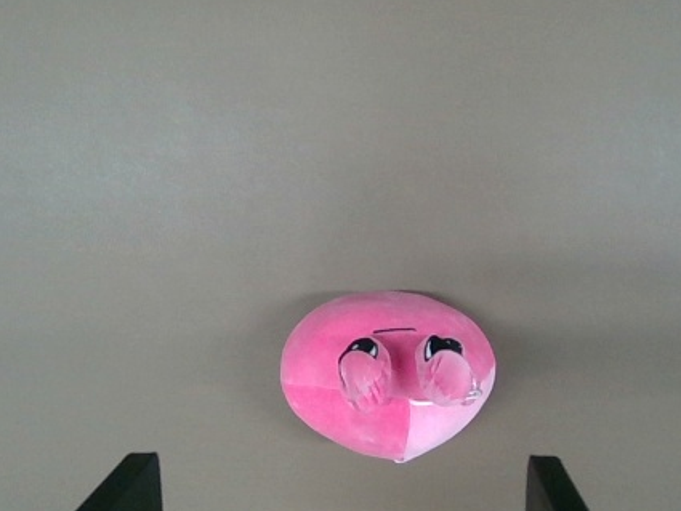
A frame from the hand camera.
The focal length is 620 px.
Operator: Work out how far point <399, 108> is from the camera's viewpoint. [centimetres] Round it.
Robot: 61 cm
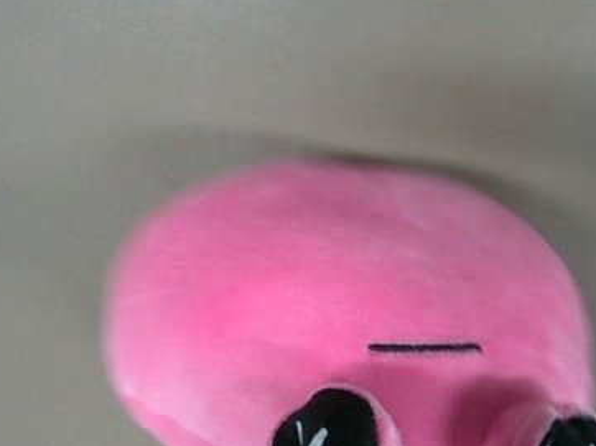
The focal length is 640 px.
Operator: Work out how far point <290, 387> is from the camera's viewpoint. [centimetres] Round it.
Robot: 22 cm
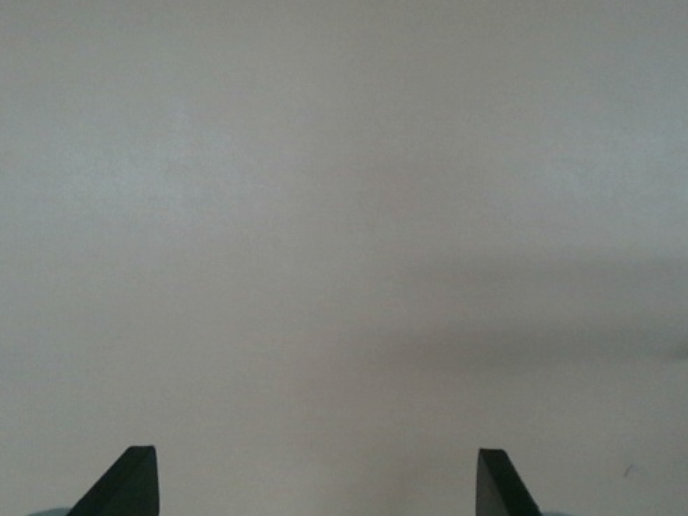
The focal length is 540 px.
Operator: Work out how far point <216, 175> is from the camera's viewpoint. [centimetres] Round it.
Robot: 62 cm
